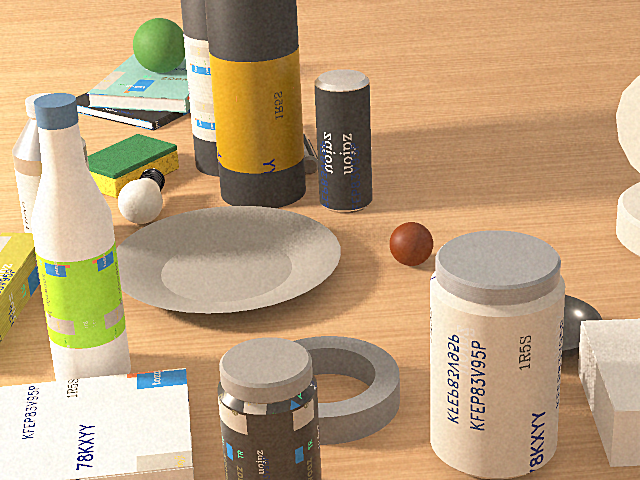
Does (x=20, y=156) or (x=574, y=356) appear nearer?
(x=574, y=356)

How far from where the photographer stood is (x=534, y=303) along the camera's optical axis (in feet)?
2.696

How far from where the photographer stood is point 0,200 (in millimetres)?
1329

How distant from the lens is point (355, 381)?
3.273 feet

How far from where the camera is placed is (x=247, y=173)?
1.267 metres

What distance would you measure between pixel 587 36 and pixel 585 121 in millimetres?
311

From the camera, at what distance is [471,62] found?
165.4 cm

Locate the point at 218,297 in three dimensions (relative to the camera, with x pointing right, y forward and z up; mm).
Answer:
(-89, 1118, -50)

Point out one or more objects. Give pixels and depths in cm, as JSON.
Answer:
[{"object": "ball", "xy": [159, 45], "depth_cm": 154.0}, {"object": "jar", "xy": [269, 411], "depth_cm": 79.8}]

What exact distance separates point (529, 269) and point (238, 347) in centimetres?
19.5

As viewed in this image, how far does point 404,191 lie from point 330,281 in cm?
20.1

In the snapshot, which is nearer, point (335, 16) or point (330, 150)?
point (330, 150)

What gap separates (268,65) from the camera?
3.994 feet

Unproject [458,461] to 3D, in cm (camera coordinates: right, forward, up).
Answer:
(9.5, 87.9, -15.2)

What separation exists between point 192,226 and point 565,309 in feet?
1.225

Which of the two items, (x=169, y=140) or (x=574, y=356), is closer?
(x=574, y=356)

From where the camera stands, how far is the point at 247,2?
1187 millimetres

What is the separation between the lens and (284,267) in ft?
3.814
